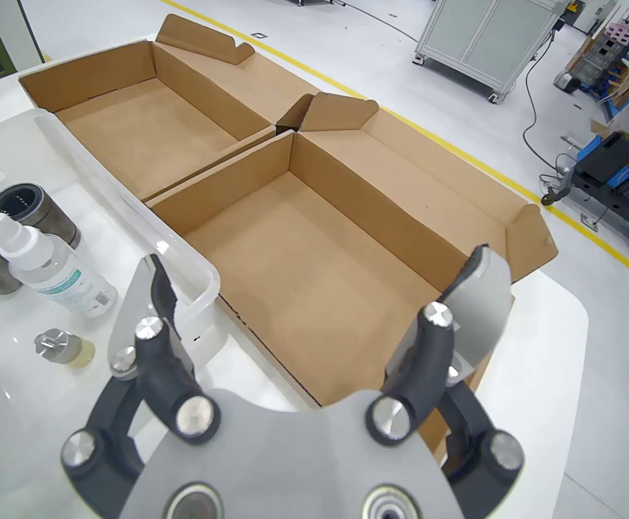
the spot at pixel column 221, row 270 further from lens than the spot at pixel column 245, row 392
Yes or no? yes
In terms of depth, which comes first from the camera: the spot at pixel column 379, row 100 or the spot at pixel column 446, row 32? the spot at pixel column 379, row 100
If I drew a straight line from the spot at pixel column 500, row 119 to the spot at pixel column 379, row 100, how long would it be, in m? 1.20 meters
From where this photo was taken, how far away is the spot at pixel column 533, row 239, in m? 0.32 meters
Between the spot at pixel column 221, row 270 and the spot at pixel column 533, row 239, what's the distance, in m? 0.38 meters
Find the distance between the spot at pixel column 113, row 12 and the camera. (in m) 1.84 meters
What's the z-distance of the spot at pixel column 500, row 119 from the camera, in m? 2.21 meters
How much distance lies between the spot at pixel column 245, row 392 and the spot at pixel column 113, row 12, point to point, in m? 3.19 meters
